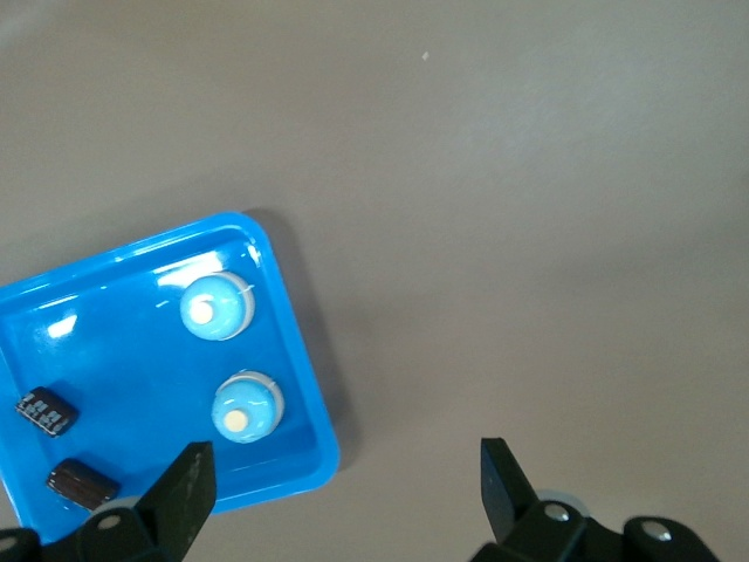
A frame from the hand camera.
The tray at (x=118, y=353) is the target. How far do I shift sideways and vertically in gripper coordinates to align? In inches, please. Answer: 9.5 in to the left and 1.6 in down
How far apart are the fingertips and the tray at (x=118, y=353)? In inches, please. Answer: About 14.6 in
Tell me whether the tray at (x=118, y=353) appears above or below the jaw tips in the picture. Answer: Above
